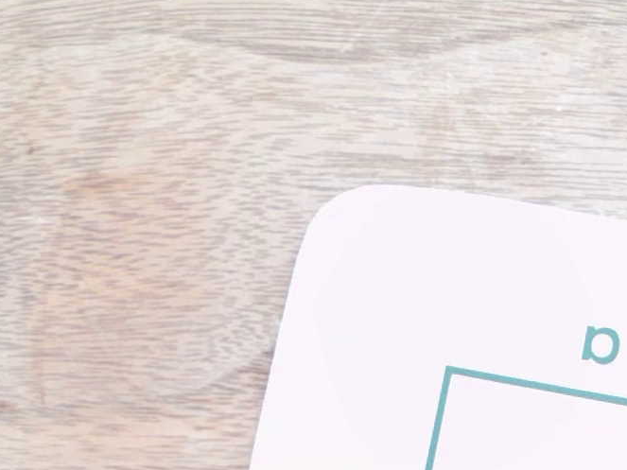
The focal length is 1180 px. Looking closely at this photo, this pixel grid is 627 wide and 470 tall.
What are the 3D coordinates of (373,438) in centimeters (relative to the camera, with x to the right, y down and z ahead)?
(0.7, 2.6, 14.7)

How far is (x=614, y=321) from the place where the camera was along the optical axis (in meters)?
0.14

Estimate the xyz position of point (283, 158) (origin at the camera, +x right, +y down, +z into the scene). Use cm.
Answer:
(-0.4, -1.1, 16.0)

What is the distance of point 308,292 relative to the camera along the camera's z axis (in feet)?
0.51

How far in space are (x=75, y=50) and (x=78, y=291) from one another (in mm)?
38

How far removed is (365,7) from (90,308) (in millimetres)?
57

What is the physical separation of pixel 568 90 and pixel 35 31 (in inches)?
3.23

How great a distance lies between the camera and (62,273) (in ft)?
0.54

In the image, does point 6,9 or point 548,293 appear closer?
point 548,293

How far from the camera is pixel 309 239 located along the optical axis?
15.5cm

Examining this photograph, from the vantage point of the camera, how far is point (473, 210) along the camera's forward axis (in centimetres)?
15.2

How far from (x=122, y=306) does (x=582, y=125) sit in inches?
2.65

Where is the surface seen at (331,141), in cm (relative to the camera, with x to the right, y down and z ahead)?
(0.2, -1.3, 16.0)

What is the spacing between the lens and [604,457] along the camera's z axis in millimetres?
141

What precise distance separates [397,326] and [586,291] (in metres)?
0.03

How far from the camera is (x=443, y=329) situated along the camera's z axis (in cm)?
14.9

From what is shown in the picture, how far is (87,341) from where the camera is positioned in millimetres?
160

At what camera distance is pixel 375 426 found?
148 millimetres

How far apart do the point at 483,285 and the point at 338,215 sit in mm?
21
